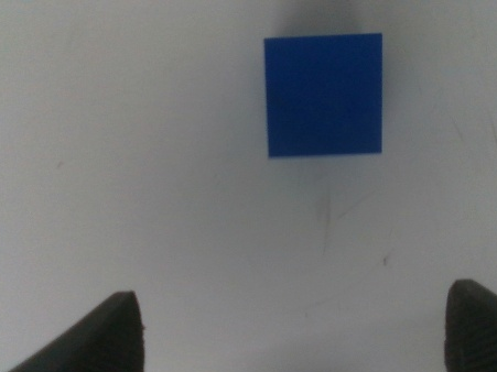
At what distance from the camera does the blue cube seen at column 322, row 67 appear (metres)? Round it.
0.20

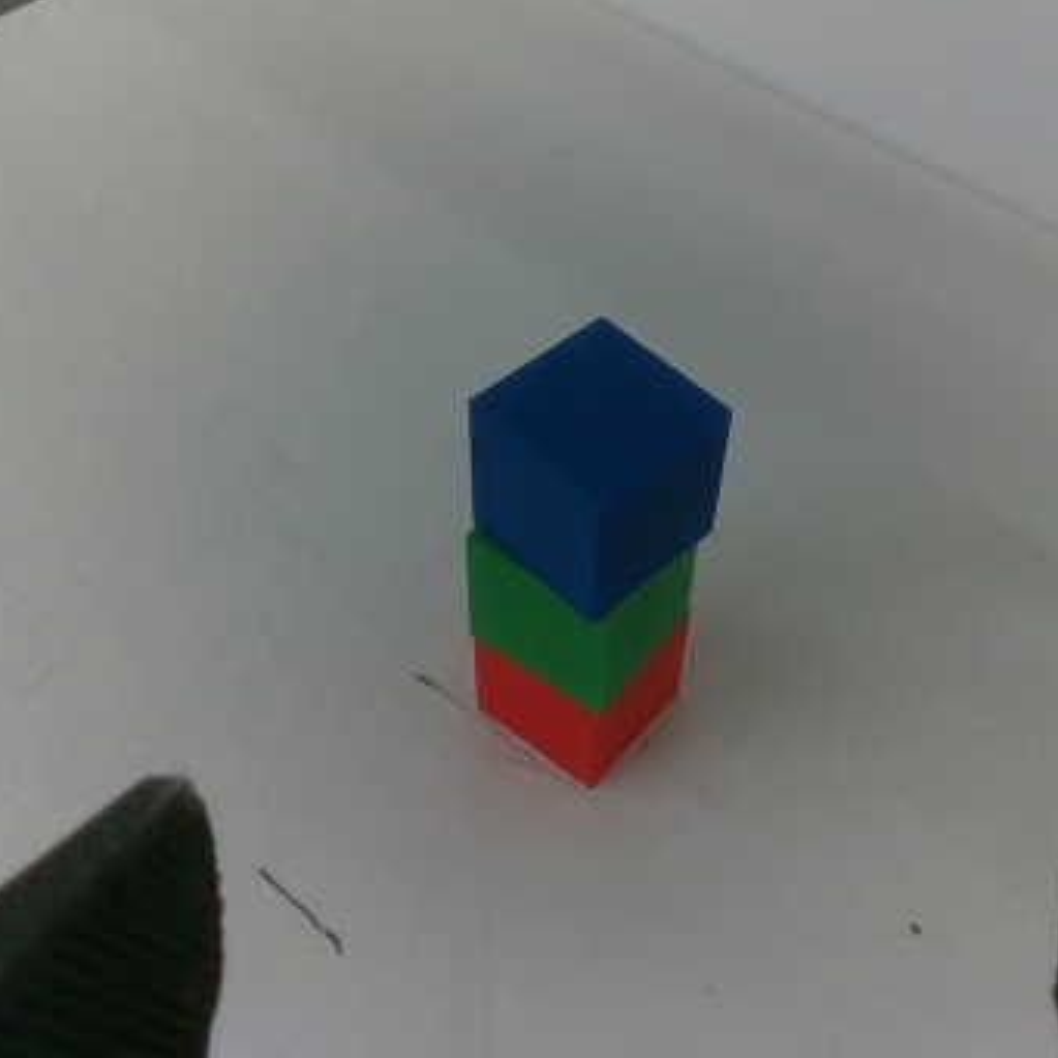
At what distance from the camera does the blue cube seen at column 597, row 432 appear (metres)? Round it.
0.35

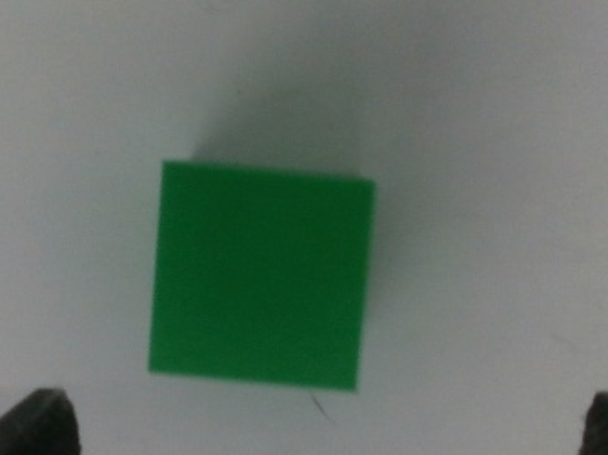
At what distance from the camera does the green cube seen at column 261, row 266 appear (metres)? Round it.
0.19

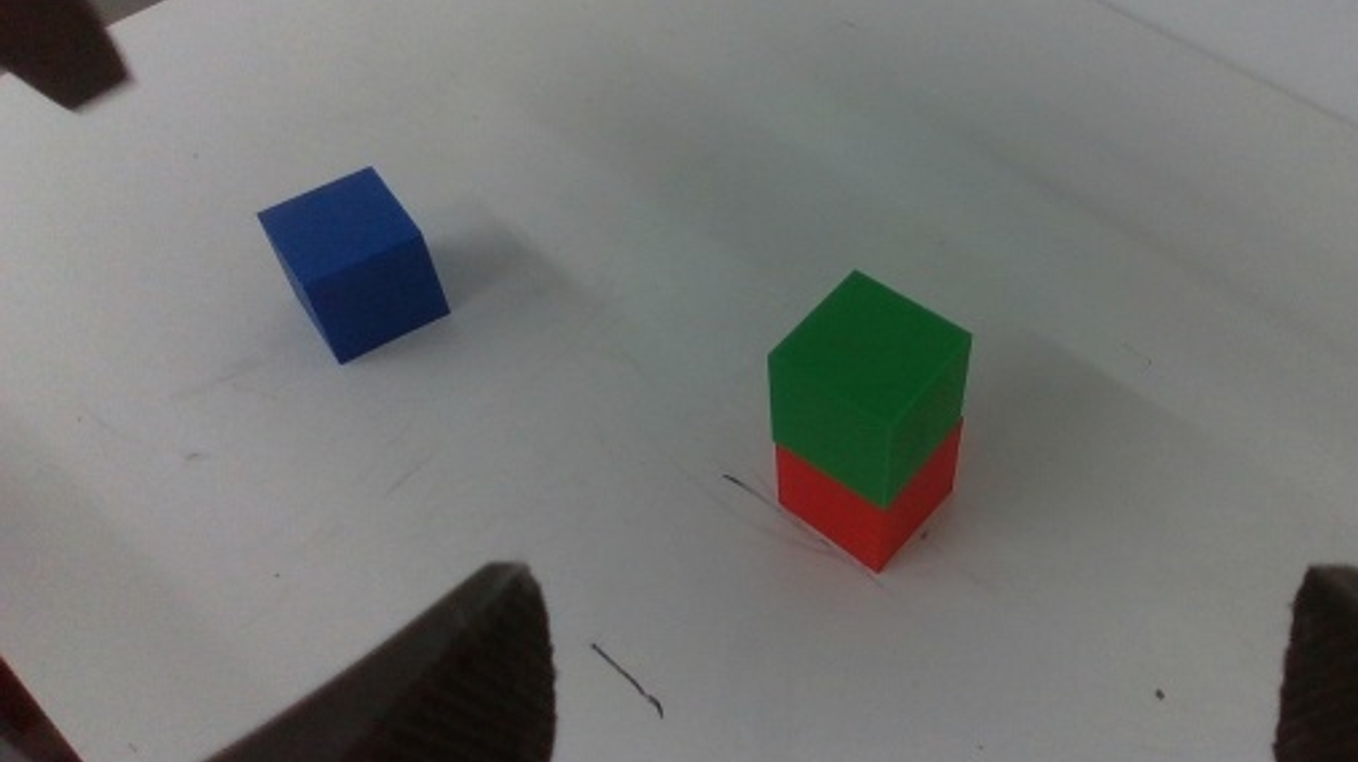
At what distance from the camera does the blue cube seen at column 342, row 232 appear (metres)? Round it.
0.49

